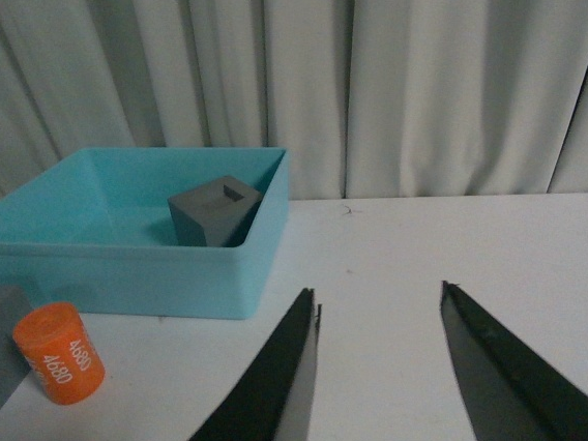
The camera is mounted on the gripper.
1. Which way and how far, on each of its three axes, should the hand travel to reach the orange cylinder? In centimetres, please. A rough figure will do. Use signs: + is right and up and forward.
[-23, -19, 15]
2. how far is the recessed cube at pixel (213, 213) off the gripper centerline, left or right? In centimetres, please. A rough figure will do. Count right as positive.
-14
3. how far ahead of the gripper tips is the recessed cube at pixel (213, 213) along its axis
In centimetres, please. A rough figure will do.
33
